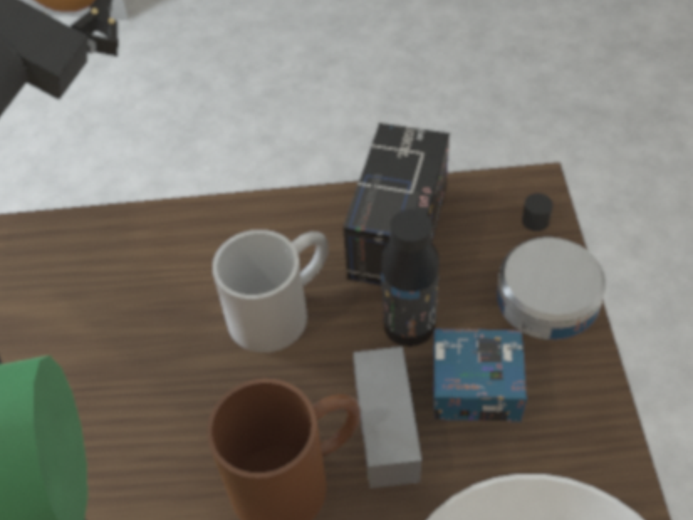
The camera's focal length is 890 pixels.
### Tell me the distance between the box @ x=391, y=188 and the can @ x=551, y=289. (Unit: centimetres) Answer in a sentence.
Between the box @ x=391, y=188 and the can @ x=551, y=289, the distance is 15.3 centimeters.

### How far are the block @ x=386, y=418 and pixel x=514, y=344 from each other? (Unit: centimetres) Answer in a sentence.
Between the block @ x=386, y=418 and pixel x=514, y=344, the distance is 11.7 centimeters.

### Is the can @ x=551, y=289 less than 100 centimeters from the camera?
yes

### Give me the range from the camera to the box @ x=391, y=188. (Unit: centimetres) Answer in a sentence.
The distance from the camera to the box @ x=391, y=188 comes out to 73.7 centimeters.

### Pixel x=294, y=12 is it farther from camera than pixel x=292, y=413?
yes

